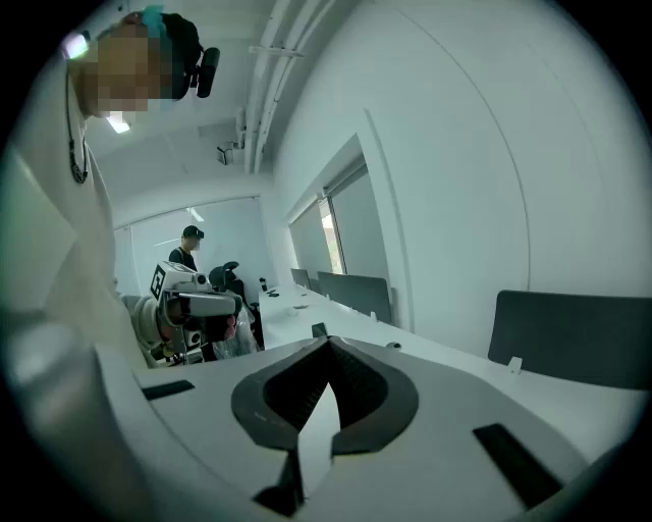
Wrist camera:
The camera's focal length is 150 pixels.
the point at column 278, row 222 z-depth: 2.52 meters
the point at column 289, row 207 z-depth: 1.89 meters
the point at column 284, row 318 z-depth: 1.08 meters
